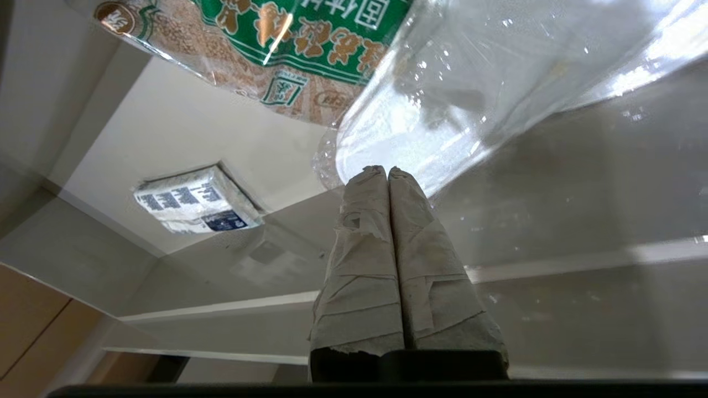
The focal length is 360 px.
### Give me the direct distance from the spot at 327,17 to the spot at 535,91. Answer in inches.
Around 6.0 inches.

### Is the spot at 311,207 out past 8.5 inches from the camera?
Yes.

### Measured from the camera, is the spot at 267,350 farther than the spot at 682,118?
Yes.

### From the spot at 267,350, how far is the spot at 682,118 (inches)?
roughly 13.9 inches

### How far is the spot at 614,190 to the spot at 249,17 (inches)?
They're about 9.3 inches apart.

